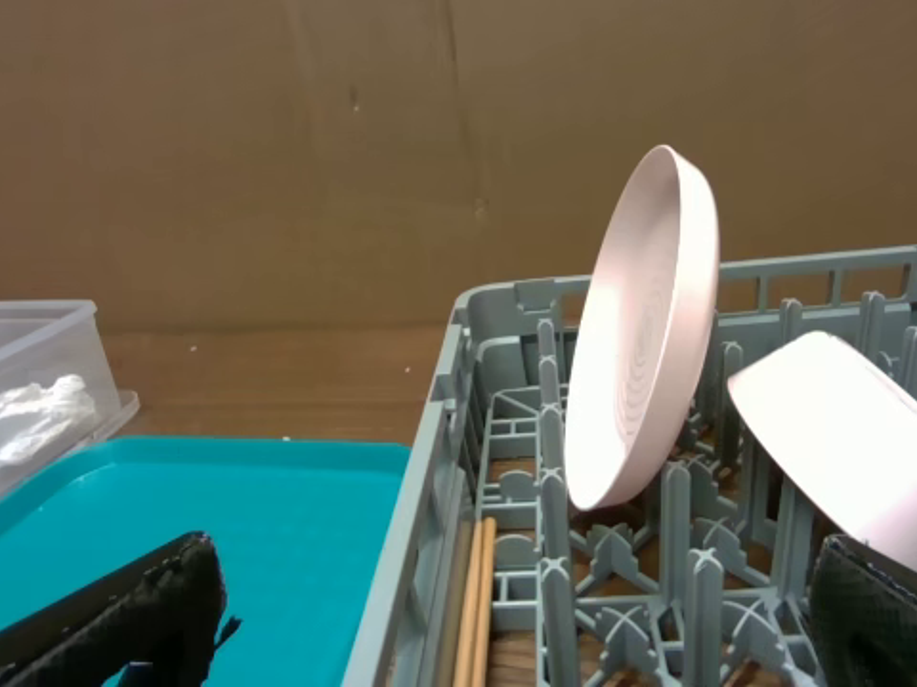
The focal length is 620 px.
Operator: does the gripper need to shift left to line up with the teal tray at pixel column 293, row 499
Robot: Yes.
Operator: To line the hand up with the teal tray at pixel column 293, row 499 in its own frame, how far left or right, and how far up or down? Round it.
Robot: Left: 15 cm / down: 20 cm.
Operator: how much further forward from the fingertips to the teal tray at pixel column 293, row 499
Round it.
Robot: 26 cm.
